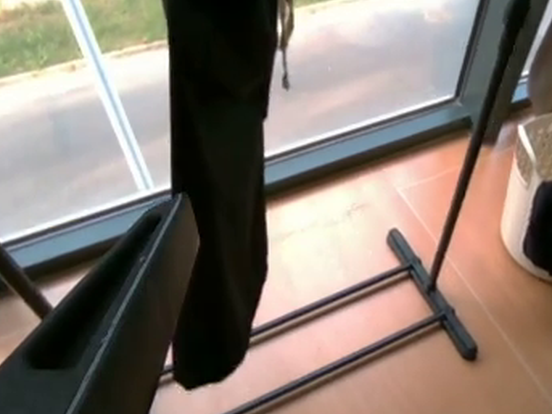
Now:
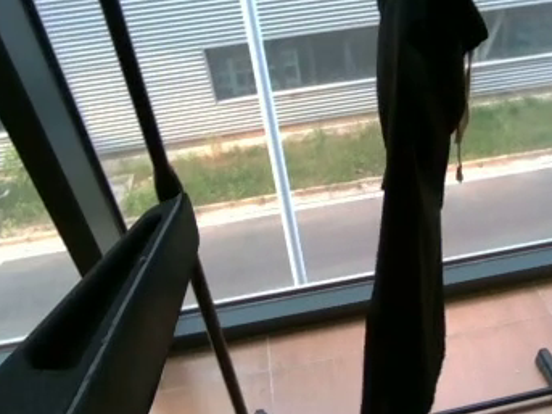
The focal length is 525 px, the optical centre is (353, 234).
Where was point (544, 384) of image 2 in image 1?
[396, 262]
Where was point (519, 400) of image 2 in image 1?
[375, 282]
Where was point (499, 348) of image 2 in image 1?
[352, 233]
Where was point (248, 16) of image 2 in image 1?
out of view
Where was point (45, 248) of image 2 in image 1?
out of view
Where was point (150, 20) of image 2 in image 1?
out of view
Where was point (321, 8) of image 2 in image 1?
out of view
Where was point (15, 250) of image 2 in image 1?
out of view
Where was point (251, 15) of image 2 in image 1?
out of view
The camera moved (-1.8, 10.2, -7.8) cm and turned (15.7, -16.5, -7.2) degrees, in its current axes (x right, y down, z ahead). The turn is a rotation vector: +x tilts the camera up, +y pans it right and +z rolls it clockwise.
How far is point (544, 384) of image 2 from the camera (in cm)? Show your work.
In image 1: (396, 262)
Lens distortion: small
Without the rotation = (396, 262) rotated by (-15.7, 16.5, 7.2) degrees = (550, 437)
Shift in y = 437 − 384 = 53 px
Pixels from centre = 437 − 234 = 203 px
Depth = (focal length × move down − pixels from centre × move ahead) / shift = (525 × 10.2 − 203 × (-7.8)) / 53 = (5355 − (-1583.4)) / 53 = 6938.4 / 53 = 130.9 cm
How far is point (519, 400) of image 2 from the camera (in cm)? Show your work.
In image 1: (375, 282)
Lens distortion: small
Without the rotation = (375, 282) rotated by (-15.7, 16.5, 7.2) degrees = (523, 456)
Shift in y = 456 − 400 = 56 px
Pixels from centre = 456 − 234 = 222 px
Depth = (focal length × move down − pixels from centre × move ahead) / shift = (525 × 10.2 − 222 × (-7.8)) / 56 = (5355 − (-1731.6)) / 56 = 7086.6 / 56 = 126.5 cm
